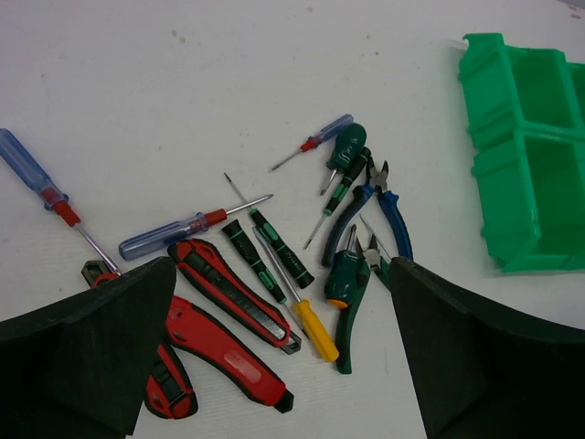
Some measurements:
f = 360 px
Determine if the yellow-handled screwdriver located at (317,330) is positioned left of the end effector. Nope.
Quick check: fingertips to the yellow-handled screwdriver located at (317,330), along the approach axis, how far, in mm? Looks like 64 mm.
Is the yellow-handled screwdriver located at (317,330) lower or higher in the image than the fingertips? The yellow-handled screwdriver located at (317,330) is lower in the image.
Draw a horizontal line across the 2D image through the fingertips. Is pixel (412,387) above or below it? In the 2D image, pixel (412,387) is below the fingertips.
